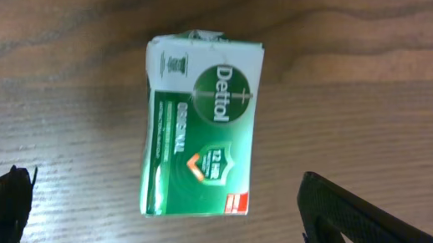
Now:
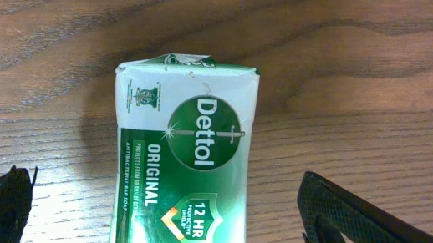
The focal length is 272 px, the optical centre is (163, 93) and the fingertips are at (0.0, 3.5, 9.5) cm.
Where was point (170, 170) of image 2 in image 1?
[194, 124]
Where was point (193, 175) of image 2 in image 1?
[212, 128]
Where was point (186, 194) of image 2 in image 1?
[207, 143]
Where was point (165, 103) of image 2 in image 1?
[191, 70]
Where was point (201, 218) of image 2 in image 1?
[218, 162]
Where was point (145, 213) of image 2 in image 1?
[174, 159]
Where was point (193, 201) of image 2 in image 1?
[212, 149]
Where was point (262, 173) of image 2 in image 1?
[261, 133]
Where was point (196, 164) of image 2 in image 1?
[215, 119]
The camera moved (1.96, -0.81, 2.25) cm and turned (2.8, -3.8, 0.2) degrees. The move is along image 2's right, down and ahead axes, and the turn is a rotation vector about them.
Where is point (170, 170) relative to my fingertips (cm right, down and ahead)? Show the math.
Same point in image 1: (194, 124)
Lens distortion: small
Without the rotation = (194, 124) rotated by (-2.8, 3.8, -0.2) degrees = (213, 138)
Disparity in x = 213 − 170 = 43 px
Pixels from centre = 213 − 163 = 50 px
Depth = (focal length × move right − pixels from centre × move ahead) / disparity = (272 × 1.96 − 50 × 2.25) / 43 = (533.12 − 112.5) / 43 = 420.62 / 43 = 9.8 cm
Right of the camera = (x − centre x) × depth / focal length = (170 − 163) × 9.8 / 272 = 0.3 cm
Down from the camera = (y − centre y) × depth / focal length = (170 − 93) × 9.8 / 272 = 2.8 cm
Offset = (right, down, depth) − fingertips = (0.3, 2.8, 9.8) − (0.0, 3.5, 9.5) = (0.3, -0.7, 0.3) cm
Would the fingertips close on that exact spot? maybe
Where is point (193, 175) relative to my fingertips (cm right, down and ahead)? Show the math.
Same point in image 1: (212, 128)
Lens distortion: small
Without the rotation = (212, 128) rotated by (-2.8, 3.8, -0.2) degrees = (231, 142)
Disparity in x = 231 − 193 = 38 px
Pixels from centre = 231 − 163 = 68 px
Depth = (focal length × move right − pixels from centre × move ahead) / disparity = (272 × 1.96 − 68 × 2.25) / 38 = (533.12 − 153) / 38 = 380.12 / 38 = 10.0 cm
Right of the camera = (x − centre x) × depth / focal length = (193 − 163) × 10.0 / 272 = 1.1 cm
Down from the camera = (y − centre y) × depth / focal length = (175 − 93) × 10.0 / 272 = 3.0 cm
Offset = (right, down, depth) − fingertips = (1.1, 3.0, 10.0) − (0.0, 3.5, 9.5) = (1.1, -0.5, 0.5) cm
Would the fingertips close on that exact spot? maybe
